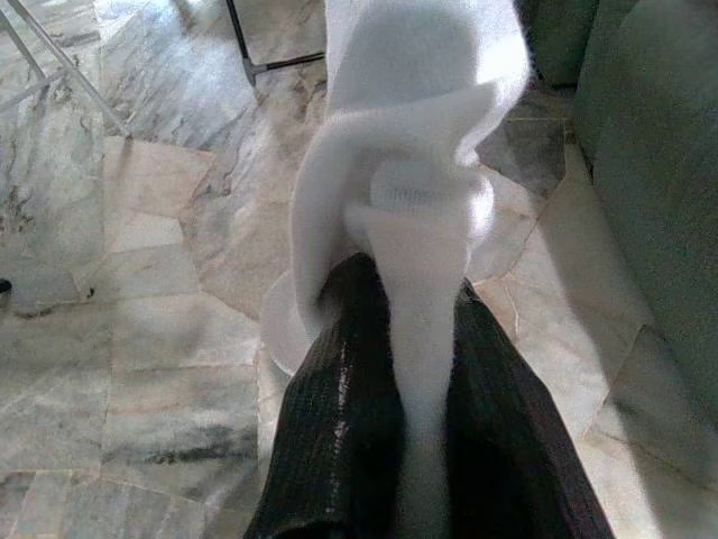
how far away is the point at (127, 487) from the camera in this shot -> The estimated depth of the point at (127, 487) from the camera is 28.8 inches.
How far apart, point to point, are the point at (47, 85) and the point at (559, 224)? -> The segment joining the point at (47, 85) and the point at (559, 224) has a length of 57.1 inches.
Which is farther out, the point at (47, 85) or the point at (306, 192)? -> Given the point at (47, 85) and the point at (306, 192), the farther one from the lens is the point at (47, 85).
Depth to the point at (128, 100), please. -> The point at (128, 100) is at a depth of 49.7 inches.
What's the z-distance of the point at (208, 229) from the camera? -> From the viewpoint of this photo, the point at (208, 229) is 39.2 inches away.
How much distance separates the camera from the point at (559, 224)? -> The camera depth at the point at (559, 224) is 36.1 inches.
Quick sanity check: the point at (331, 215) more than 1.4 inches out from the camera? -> yes
